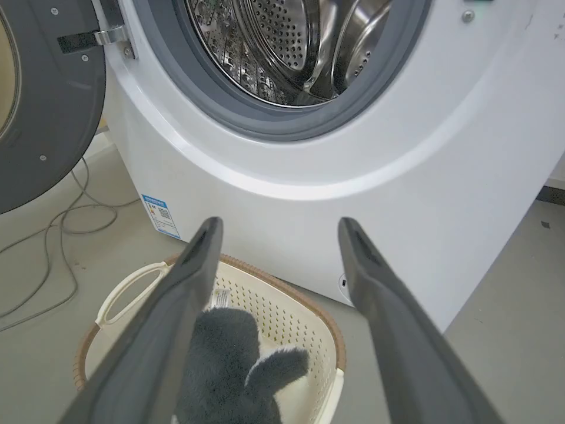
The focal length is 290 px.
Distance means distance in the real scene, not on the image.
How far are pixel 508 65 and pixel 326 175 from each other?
0.208 metres

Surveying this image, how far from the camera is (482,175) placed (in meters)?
0.277

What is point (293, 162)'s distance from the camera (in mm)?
391

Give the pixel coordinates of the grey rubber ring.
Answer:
(253, 118)

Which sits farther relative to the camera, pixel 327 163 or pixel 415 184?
pixel 327 163

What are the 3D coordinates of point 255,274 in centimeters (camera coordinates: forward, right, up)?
(42.9, -4.1, -9.2)

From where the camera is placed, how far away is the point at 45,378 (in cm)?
46.5

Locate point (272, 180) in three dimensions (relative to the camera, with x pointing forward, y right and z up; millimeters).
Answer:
(426, -15, 47)

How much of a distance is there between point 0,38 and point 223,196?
0.330m

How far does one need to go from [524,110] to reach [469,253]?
0.170 meters

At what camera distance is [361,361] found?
0.475 m

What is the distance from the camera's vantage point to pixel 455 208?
311mm

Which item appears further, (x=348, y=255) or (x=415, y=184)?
(x=415, y=184)

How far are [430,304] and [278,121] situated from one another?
0.336 metres

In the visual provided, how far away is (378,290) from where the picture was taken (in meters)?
0.080

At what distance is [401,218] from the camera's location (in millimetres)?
349

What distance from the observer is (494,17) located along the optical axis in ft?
0.710

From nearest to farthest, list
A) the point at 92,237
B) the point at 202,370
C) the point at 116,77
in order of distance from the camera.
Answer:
1. the point at 202,370
2. the point at 116,77
3. the point at 92,237

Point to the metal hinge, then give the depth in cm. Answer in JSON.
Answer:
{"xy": [105, 37], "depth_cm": 36.3}
